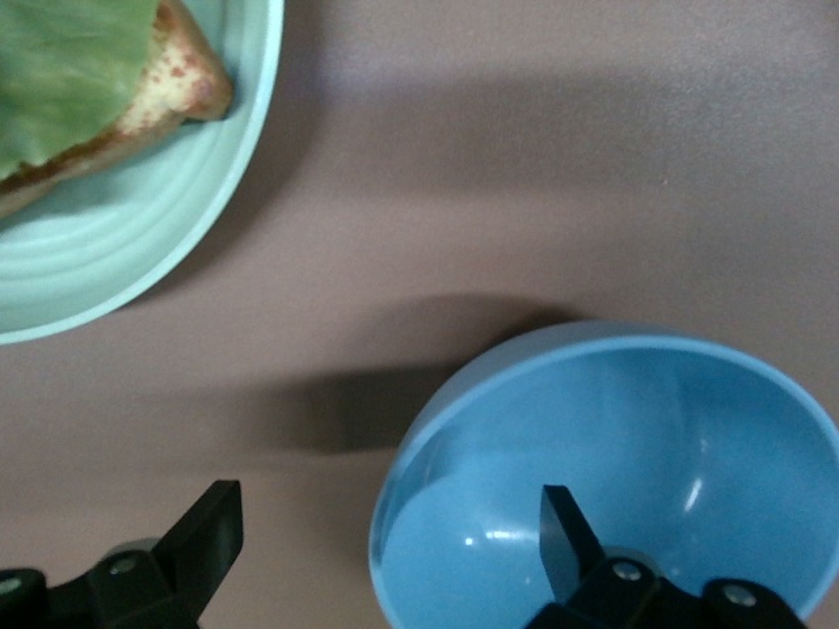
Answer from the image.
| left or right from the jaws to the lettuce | Left |
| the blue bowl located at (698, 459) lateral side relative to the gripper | Right |
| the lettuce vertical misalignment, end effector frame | 0.13 metres up |
